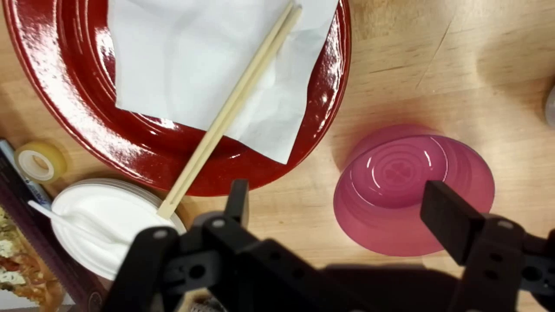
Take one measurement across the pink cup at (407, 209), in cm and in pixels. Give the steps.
True size ≈ 11.1 cm
Opposite edges: (389, 255), (439, 134)
Apparent size = √((439 - 389)² + (255 - 134)²) = 131 px
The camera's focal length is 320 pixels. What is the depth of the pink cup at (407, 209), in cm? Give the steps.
Distance = focal length × true size / apparent size = 320 × 11.1 / 131 = 27.1 cm
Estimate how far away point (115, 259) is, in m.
0.375
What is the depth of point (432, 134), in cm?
23.2
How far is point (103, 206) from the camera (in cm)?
33.7
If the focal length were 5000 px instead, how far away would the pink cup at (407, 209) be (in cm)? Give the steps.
Distance = focal length × true size / apparent size = 5000 × 11.1 / 131 = 423.7 cm
